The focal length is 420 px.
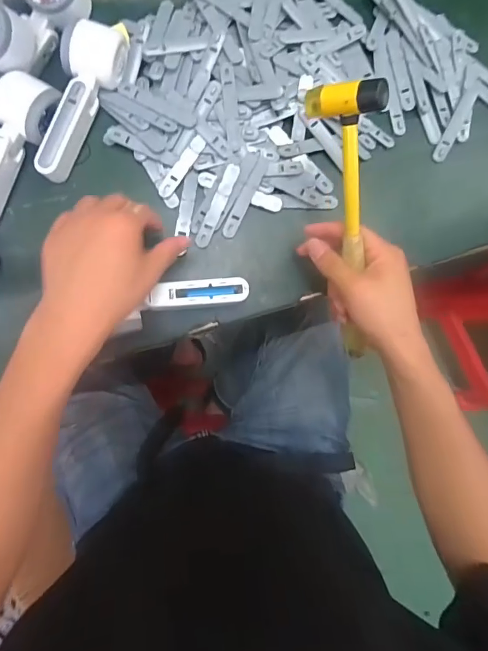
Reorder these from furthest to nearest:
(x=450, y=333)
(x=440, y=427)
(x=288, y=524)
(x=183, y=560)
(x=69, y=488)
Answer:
(x=450, y=333) > (x=69, y=488) > (x=288, y=524) > (x=183, y=560) > (x=440, y=427)

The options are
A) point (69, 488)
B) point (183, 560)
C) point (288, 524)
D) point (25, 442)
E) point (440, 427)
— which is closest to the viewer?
point (25, 442)

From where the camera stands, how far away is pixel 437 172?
47.9 cm

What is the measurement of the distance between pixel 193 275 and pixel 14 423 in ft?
0.736

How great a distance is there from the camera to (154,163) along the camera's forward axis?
1.439 ft

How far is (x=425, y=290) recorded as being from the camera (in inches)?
44.04

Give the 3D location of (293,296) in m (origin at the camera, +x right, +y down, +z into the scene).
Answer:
(0.054, -0.034, 0.463)

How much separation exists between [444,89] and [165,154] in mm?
336

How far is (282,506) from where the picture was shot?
51.4 cm

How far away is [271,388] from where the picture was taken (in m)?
0.653

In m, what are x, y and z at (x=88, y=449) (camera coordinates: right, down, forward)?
(-0.210, 0.164, 0.581)

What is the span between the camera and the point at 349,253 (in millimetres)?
387

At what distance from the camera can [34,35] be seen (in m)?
0.396

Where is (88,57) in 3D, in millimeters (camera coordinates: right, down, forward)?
(-159, -275, 396)

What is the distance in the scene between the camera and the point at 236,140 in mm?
437

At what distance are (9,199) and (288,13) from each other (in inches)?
14.74

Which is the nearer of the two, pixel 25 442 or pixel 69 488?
pixel 25 442

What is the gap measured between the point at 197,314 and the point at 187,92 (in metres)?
0.241

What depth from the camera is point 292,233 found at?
0.461m

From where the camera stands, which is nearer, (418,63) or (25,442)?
(25,442)

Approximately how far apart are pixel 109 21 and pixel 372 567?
66.4 cm

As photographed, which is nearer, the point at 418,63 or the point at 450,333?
the point at 418,63

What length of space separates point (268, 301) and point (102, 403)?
0.978 ft
